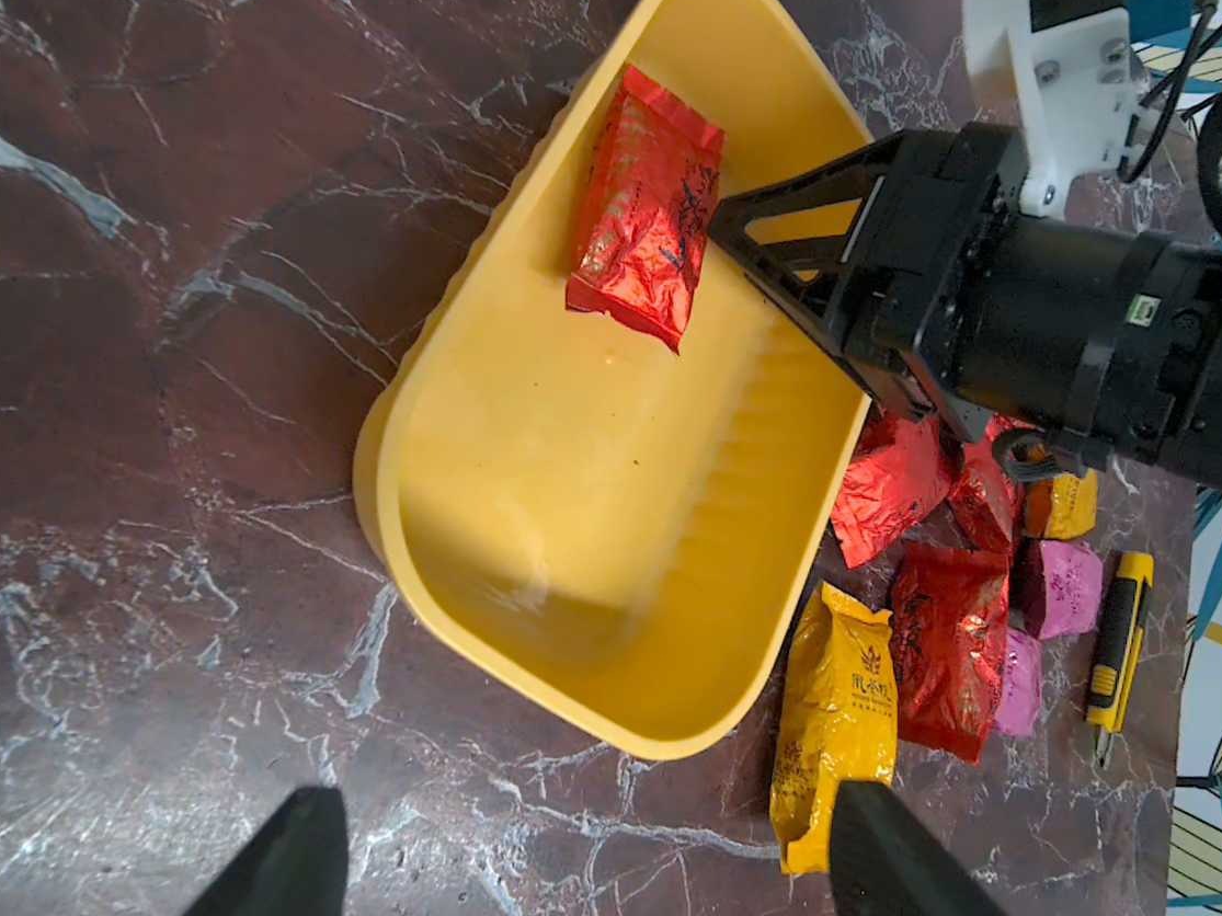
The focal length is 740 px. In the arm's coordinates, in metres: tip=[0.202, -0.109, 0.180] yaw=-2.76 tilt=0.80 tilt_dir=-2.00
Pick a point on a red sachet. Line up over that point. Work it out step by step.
Red sachet: at (650, 199)
Where the gripper would land: (262, 594)
Gap right in the image ≈ 0.125 m
Gap up in the image ≈ 0.129 m
Image right, in the arm's axes = (cos(yaw), sin(yaw)) = (cos(-2.76), sin(-2.76)) = (-0.928, -0.372)
Image up, in the arm's axes = (-sin(yaw), cos(yaw)) = (0.372, -0.928)
Move = gap right · image right + gap up · image up = 0.125 · (-0.928, -0.372) + 0.129 · (0.372, -0.928) = (-0.068, -0.166) m
Goal = tip + move = (0.202, -0.109) + (-0.068, -0.166) = (0.134, -0.275) m
Distance to move = √((-0.068)² + (-0.166)²) = 0.179 m
Lined up before moving (within 0.02 m)? 0.179 ≥ 0.02, so no
